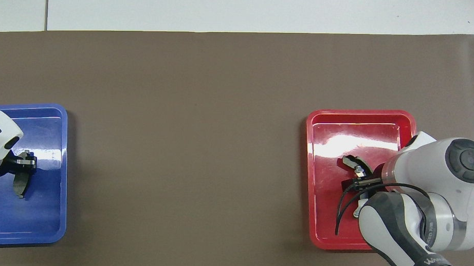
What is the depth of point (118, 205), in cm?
85.1
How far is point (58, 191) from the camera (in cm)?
84.6
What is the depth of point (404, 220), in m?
0.525
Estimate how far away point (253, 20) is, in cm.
91.2
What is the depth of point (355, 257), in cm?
84.1
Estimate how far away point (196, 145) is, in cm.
87.4
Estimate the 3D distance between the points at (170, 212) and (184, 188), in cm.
6.9
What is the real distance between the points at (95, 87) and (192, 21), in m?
0.300
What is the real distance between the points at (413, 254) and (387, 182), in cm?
21.4
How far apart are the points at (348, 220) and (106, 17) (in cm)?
79.2
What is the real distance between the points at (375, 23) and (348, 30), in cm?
7.7
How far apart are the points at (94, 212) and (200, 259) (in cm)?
27.9
